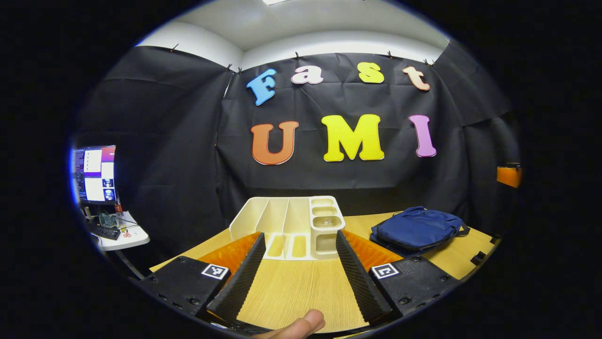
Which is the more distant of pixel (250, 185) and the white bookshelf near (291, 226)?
I think pixel (250, 185).
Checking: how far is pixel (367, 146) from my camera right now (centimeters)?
About 75.1 centimeters.
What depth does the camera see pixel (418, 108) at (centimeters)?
It's about 61.7 centimeters away.
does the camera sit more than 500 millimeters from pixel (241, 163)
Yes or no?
yes
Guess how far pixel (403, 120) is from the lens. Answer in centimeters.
It's roughly 66.9 centimeters from the lens.
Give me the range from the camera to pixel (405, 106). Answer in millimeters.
Close to 657 millimeters.
